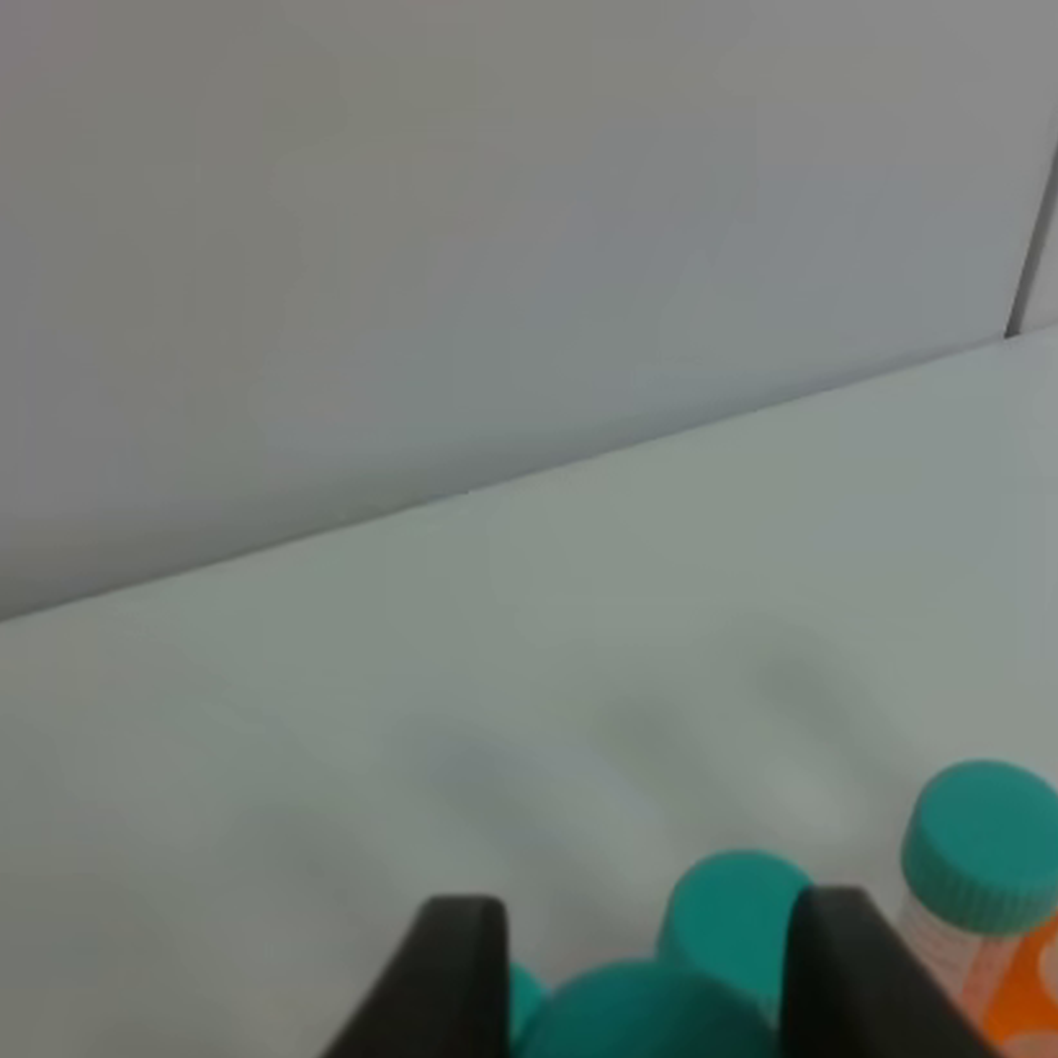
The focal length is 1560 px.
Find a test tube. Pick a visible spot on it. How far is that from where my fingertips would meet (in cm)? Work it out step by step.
Where the fingertips would meet: at (649, 1008), depth ~ 12.4 cm
Test tube: at (989, 850), depth ~ 18.9 cm
Forward = object depth - fingertip depth = 18.9 - 12.4 = 6.5 cm
Right of the fingertips ~ 4.3 cm
Down from the fingertips ~ -0.3 cm
Distance = sqrt(forward**2 + right**2 + down**2) = sqrt(6.5**2 + 4.3**2 + (-0.3)**2) = 7.8 cm
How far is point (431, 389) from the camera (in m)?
0.365
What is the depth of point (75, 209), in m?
0.294
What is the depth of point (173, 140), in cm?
29.2
